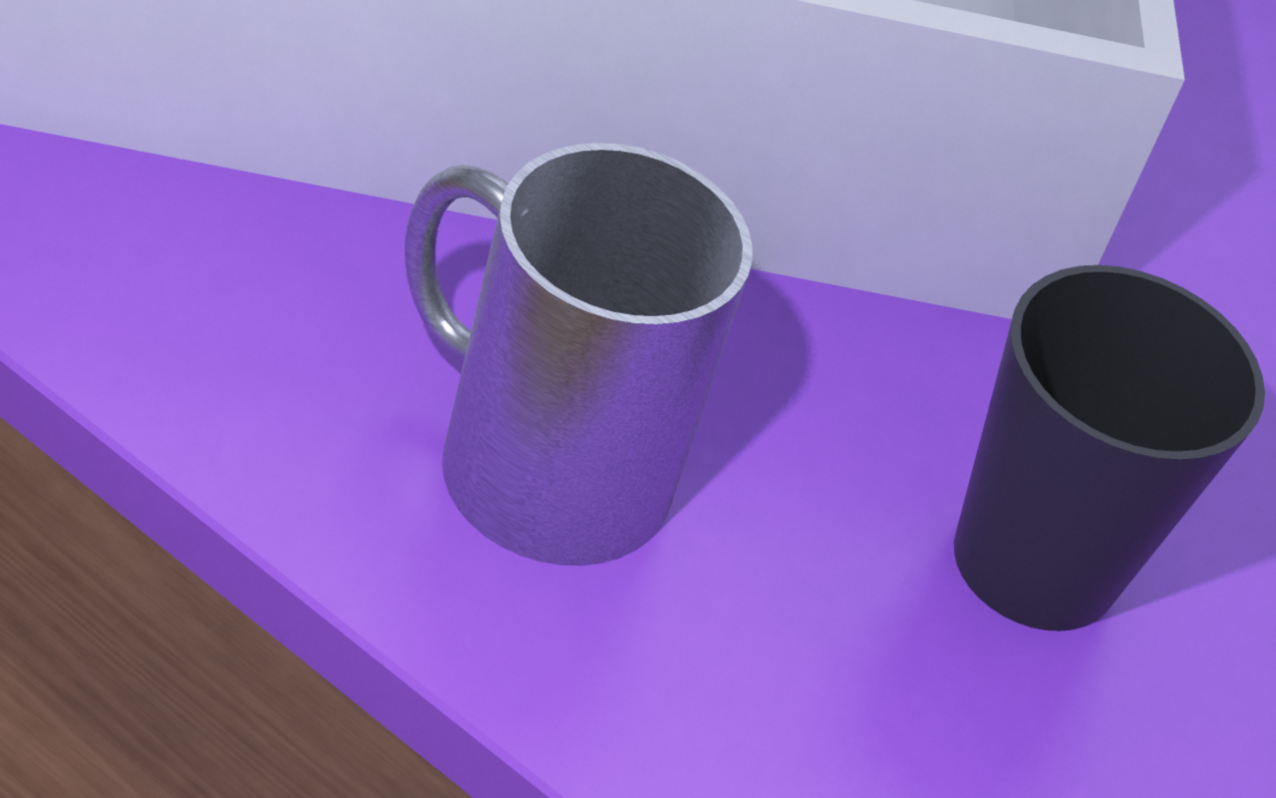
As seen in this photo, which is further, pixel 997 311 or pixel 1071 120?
pixel 997 311

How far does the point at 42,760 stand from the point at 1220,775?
3.276 ft

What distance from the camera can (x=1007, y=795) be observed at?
803 millimetres

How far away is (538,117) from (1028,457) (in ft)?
0.700

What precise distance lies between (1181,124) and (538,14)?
12.37 inches

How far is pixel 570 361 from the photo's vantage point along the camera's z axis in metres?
0.764

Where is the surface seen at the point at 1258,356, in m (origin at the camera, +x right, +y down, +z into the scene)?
(0.229, -0.016, 0.966)

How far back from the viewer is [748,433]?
2.903 feet

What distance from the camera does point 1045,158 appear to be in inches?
35.27

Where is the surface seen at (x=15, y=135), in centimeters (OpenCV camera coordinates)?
(-21.6, -9.1, 90.8)

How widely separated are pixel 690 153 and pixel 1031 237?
0.410ft

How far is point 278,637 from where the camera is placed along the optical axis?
0.819 meters

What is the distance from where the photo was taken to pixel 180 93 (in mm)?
896

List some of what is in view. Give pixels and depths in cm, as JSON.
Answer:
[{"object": "cup", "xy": [1076, 483], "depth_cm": 79.2}]

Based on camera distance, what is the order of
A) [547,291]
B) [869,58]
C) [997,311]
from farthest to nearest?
[997,311] > [869,58] > [547,291]

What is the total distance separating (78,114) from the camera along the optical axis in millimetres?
905

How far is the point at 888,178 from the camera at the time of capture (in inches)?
35.68

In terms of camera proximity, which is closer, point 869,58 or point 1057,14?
point 869,58
